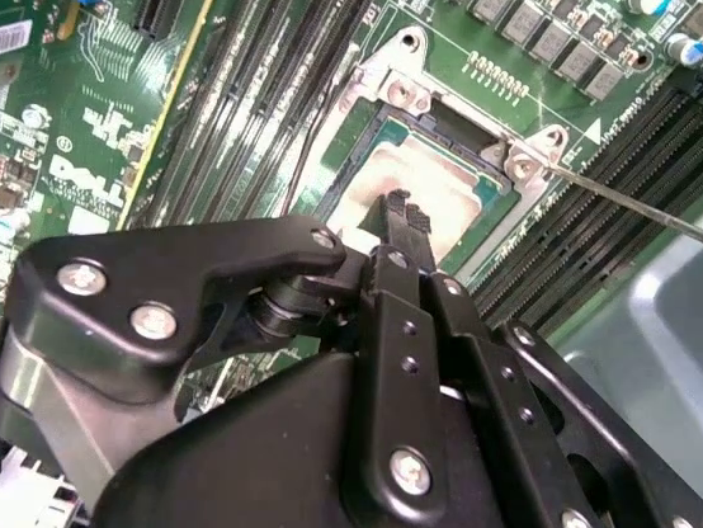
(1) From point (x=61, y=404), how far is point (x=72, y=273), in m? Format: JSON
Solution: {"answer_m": 0.018}
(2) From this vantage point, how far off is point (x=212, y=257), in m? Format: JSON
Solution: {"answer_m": 0.090}
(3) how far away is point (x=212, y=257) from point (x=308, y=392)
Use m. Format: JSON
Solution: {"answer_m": 0.030}
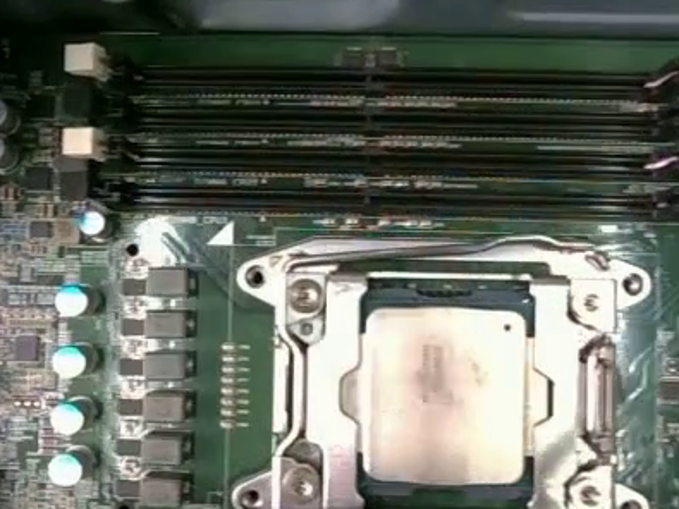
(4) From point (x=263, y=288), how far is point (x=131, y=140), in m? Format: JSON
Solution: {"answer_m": 0.049}
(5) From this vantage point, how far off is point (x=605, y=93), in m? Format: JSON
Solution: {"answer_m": 0.174}
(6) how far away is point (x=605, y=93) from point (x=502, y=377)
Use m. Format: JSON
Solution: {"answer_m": 0.075}
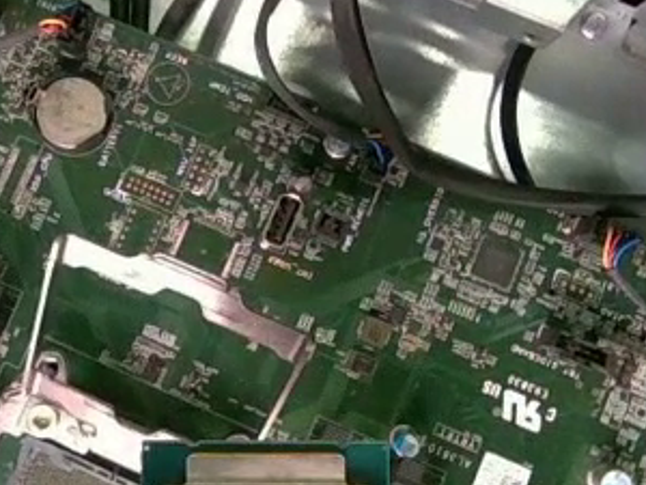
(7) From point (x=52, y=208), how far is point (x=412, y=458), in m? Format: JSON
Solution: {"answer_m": 0.118}
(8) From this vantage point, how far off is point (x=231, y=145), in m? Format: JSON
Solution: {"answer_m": 0.236}
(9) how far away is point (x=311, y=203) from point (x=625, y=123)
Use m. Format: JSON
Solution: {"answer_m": 0.097}
